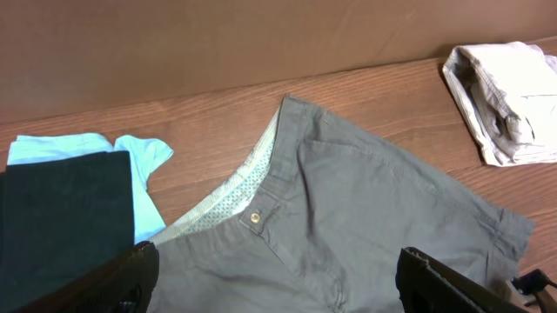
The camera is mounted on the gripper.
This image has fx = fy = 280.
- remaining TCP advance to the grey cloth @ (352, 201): 34.6 cm
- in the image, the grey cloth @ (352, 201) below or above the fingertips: above
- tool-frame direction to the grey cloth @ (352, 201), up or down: down
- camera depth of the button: 46.7 cm
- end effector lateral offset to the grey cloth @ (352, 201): right by 13.0 cm
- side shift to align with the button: left by 4.2 cm
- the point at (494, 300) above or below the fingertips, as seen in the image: below
